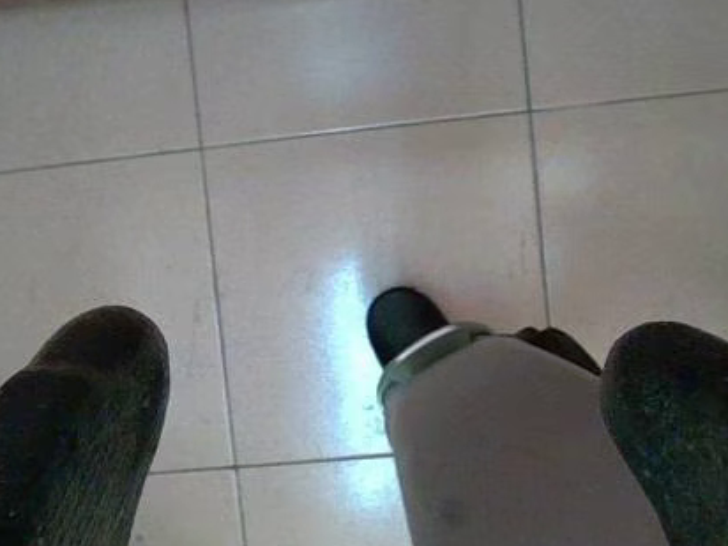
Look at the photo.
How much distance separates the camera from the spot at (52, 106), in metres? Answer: Around 0.626 m.
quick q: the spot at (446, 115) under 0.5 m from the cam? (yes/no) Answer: no
